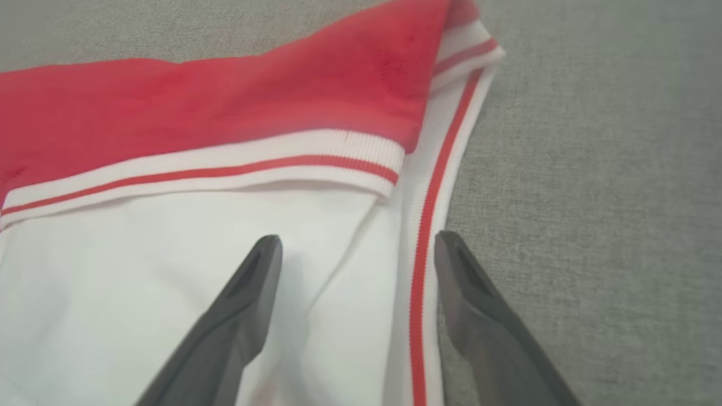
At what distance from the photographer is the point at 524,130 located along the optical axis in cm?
13.1

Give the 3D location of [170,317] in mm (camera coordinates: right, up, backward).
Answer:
(-60, -36, -116)

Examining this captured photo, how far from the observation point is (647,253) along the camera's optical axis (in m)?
0.103

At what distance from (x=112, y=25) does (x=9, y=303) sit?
190 millimetres

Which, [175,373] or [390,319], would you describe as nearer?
[175,373]

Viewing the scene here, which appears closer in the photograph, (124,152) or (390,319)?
(390,319)

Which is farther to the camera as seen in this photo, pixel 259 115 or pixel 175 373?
pixel 259 115

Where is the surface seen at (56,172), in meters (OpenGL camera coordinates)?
(-0.130, 0.013, -0.157)

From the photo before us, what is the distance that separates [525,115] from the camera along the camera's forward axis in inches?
5.26

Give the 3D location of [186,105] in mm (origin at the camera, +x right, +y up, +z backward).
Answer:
(-72, 40, -156)

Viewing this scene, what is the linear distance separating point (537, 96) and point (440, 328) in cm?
8.8

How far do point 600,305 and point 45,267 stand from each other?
186 millimetres

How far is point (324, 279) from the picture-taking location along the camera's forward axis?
0.355 ft

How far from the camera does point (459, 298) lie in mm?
85

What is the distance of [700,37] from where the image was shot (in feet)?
0.426

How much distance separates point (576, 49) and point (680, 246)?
80 millimetres

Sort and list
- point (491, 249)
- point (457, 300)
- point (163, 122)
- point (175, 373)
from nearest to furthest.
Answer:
point (175, 373)
point (457, 300)
point (491, 249)
point (163, 122)

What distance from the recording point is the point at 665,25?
13.7cm

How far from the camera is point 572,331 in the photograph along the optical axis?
10.0 cm

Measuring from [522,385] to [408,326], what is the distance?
4.4 cm

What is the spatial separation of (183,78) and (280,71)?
0.068 metres

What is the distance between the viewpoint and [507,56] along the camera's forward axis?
148 millimetres

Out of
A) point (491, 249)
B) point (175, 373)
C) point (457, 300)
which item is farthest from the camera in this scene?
point (491, 249)
